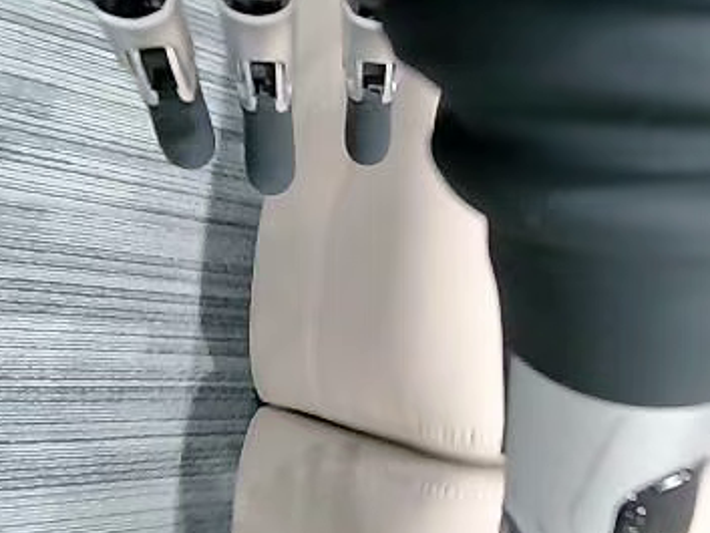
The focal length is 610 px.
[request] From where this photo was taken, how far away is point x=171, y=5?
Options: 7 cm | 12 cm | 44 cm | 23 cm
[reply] 12 cm
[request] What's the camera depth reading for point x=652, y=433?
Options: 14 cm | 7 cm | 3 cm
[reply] 7 cm
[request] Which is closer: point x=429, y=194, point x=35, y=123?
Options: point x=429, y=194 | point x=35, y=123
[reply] point x=429, y=194
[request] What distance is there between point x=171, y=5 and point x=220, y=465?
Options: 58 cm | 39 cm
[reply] 58 cm
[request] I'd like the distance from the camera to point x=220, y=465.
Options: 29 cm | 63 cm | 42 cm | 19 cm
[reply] 63 cm
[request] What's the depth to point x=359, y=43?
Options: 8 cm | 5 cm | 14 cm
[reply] 14 cm
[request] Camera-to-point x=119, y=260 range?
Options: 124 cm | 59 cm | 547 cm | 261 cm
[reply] 59 cm
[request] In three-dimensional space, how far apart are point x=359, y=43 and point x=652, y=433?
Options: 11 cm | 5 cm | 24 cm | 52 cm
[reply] 11 cm
